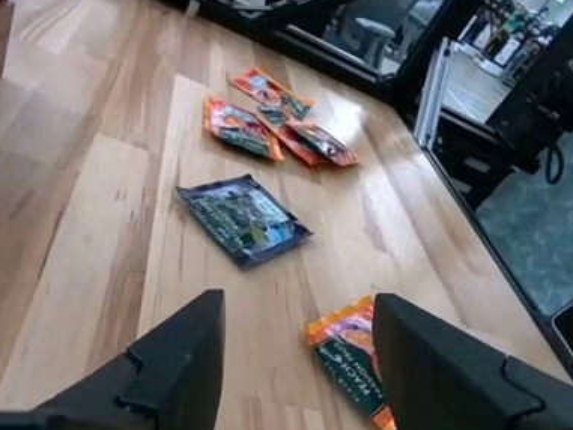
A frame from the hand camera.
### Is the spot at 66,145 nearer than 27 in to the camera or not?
Yes.

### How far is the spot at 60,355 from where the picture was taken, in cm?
Around 17.7 cm.

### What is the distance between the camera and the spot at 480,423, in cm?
Around 6.6 cm.

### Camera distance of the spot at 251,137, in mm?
Around 390 mm.

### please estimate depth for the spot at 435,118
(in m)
Around 0.645 m.

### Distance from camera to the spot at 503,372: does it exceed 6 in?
No.

